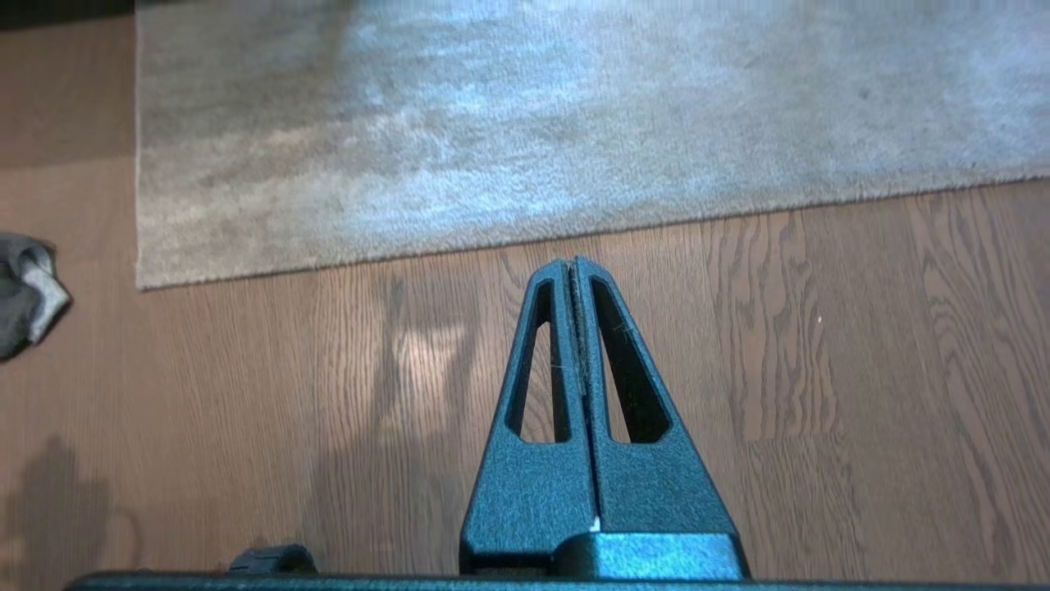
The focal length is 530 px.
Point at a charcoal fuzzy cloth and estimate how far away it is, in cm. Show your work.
Pixel: (34, 298)
Edges: (34, 240), (34, 344)
Size in the image = 344 - 240 = 104 px
Actual size ≈ 13.7 cm
Distance = focal length × actual size / size in the image = 530 × 13.7 / 104 = 69.8 cm
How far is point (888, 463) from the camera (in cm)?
60.2
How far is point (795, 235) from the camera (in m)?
0.644
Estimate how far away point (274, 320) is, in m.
0.677
